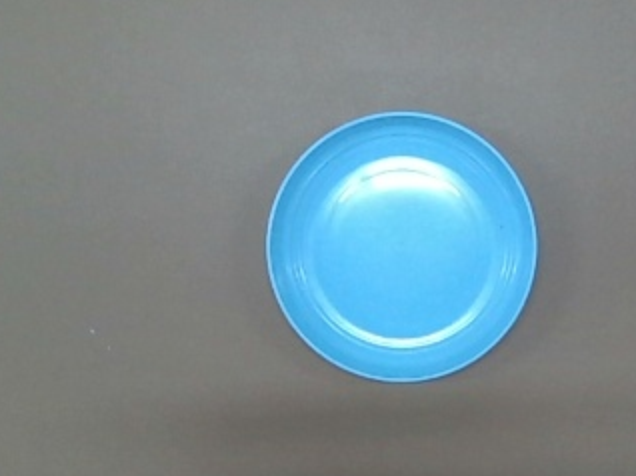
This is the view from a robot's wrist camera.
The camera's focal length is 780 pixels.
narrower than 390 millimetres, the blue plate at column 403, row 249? yes
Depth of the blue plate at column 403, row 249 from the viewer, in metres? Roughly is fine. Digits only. 0.58
